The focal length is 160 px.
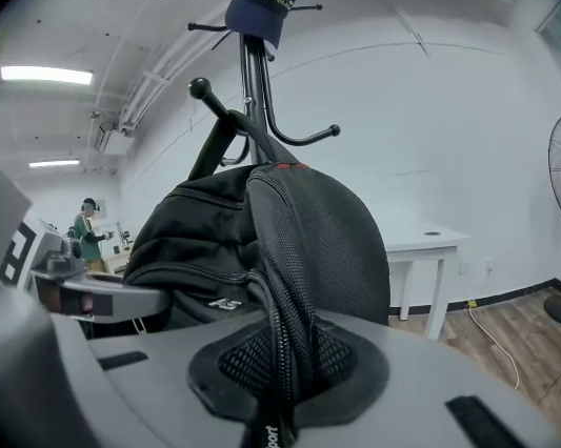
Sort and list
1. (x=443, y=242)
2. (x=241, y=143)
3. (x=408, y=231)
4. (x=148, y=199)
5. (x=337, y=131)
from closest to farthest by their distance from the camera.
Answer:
(x=337, y=131) < (x=443, y=242) < (x=408, y=231) < (x=241, y=143) < (x=148, y=199)

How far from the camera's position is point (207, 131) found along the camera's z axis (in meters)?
1.54

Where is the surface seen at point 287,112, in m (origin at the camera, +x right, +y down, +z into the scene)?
(0.043, -0.883, 1.120)

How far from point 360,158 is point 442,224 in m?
0.70

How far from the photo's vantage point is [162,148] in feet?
6.73

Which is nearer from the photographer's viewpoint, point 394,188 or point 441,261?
point 441,261

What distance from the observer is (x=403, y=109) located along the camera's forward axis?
2.453ft

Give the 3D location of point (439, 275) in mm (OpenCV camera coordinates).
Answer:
(583, 182, 405)

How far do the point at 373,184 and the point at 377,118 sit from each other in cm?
45.9

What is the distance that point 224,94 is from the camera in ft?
4.57

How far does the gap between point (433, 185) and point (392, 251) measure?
0.74 m

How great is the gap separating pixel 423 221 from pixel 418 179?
0.891 feet

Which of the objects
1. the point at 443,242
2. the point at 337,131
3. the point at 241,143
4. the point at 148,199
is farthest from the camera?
the point at 148,199

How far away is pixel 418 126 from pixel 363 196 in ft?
1.99

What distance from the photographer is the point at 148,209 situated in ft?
8.22

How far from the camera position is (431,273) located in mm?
779

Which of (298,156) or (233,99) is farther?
(233,99)

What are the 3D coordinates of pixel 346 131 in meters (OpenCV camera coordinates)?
(0.438, -0.636, 0.953)

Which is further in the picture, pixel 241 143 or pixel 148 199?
pixel 148 199

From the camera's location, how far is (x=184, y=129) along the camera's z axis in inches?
68.59

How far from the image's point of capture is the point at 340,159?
1.00 m

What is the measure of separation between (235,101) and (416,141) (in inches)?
61.73

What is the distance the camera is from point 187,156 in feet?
5.71
